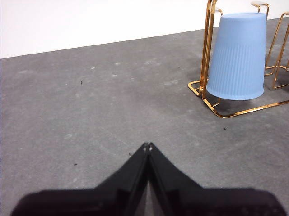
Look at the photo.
1. Would you say the cup rack seen at column 207, row 54 or the surface at column 119, row 177 is farther from the camera?
The cup rack seen at column 207, row 54
2. The surface at column 69, row 161 or the surface at column 115, row 102, which one's closer?
The surface at column 69, row 161
3. Out of the surface at column 18, row 133 and the surface at column 268, row 150, which is closer in?
The surface at column 268, row 150
4. Is the surface at column 75, row 66 more distant from the camera than 0.2 meters?
Yes
